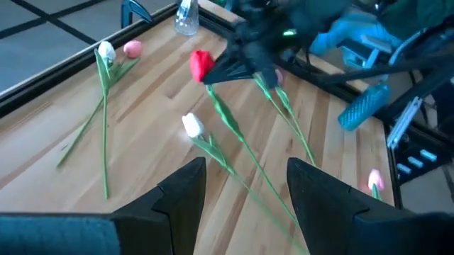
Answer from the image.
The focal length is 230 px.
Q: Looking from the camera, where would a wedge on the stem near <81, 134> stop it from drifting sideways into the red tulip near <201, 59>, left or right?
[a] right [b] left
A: [a]
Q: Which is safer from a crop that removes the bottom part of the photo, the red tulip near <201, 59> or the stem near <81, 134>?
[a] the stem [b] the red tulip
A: [b]
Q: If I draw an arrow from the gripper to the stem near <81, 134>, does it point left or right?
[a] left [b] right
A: [a]
